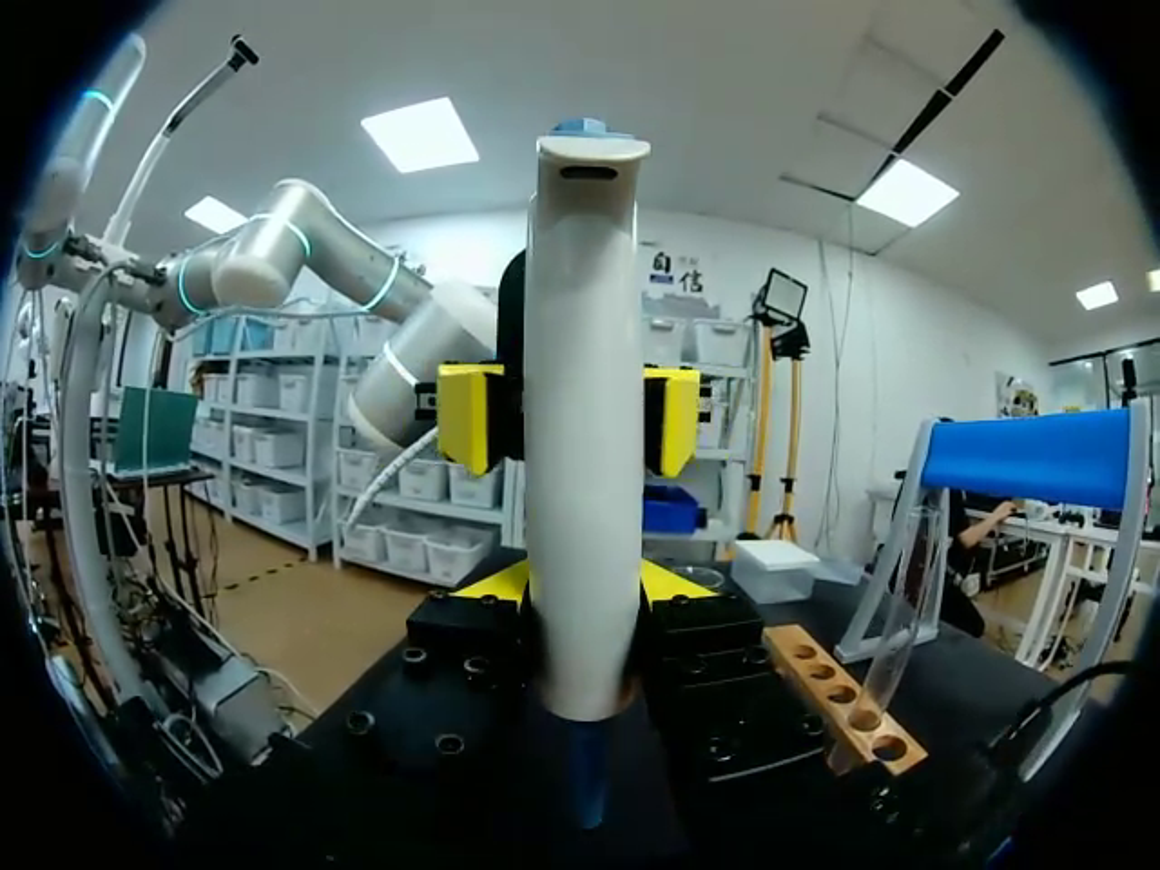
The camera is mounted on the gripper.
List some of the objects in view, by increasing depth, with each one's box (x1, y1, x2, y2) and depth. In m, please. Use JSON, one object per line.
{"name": "blue plastic bin", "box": [642, 484, 700, 535], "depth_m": 1.751}
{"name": "white storage bin", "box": [426, 527, 493, 585], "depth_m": 1.819}
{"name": "white storage bin", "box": [698, 402, 727, 450], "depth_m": 1.836}
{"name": "white storage bin", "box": [692, 319, 749, 368], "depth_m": 1.838}
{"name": "white storage bin", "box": [382, 515, 444, 573], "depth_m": 1.858}
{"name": "white storage bin", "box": [343, 524, 386, 564], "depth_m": 1.892}
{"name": "white storage bin", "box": [642, 317, 685, 366], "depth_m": 1.895}
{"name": "white storage bin", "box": [337, 450, 381, 489], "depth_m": 1.909}
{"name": "white storage bin", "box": [399, 459, 448, 502], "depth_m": 1.946}
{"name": "white storage bin", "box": [448, 464, 502, 509], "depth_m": 1.957}
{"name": "white storage bin", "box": [277, 373, 310, 413], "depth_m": 1.973}
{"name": "metal shelving unit", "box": [188, 312, 341, 560], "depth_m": 1.977}
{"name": "white storage bin", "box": [352, 315, 395, 357], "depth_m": 1.980}
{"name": "white storage bin", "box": [254, 430, 306, 468], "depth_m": 2.046}
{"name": "white storage bin", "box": [259, 484, 306, 524], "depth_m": 2.049}

